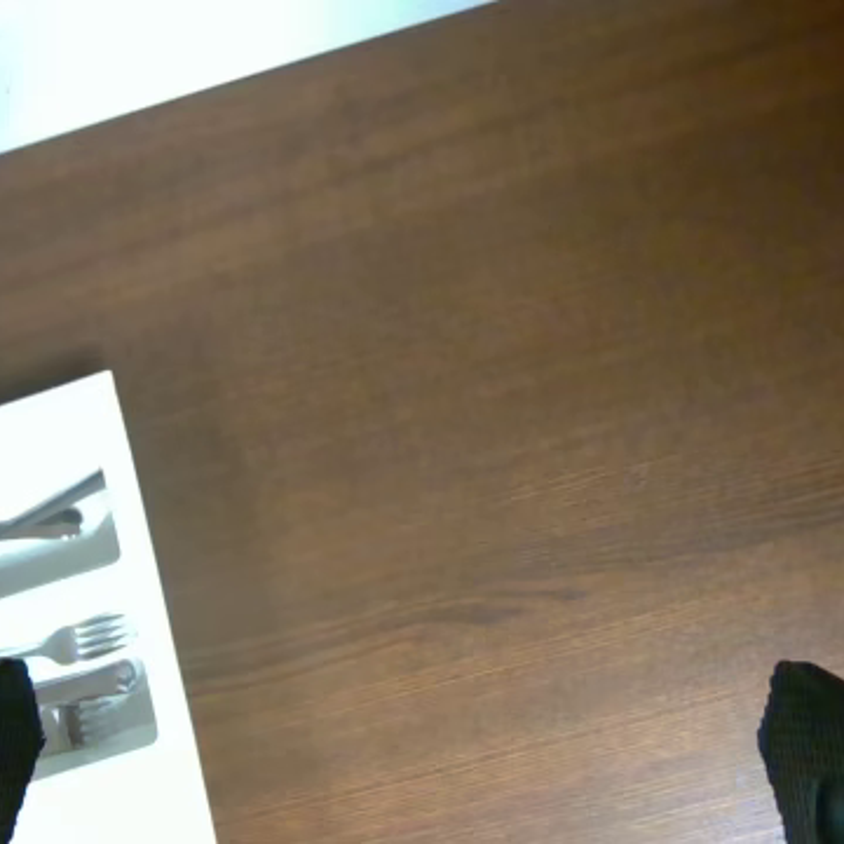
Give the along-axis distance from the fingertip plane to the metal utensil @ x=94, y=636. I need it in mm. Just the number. 298
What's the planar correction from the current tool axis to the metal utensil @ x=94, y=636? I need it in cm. left 18.6, down 24.6
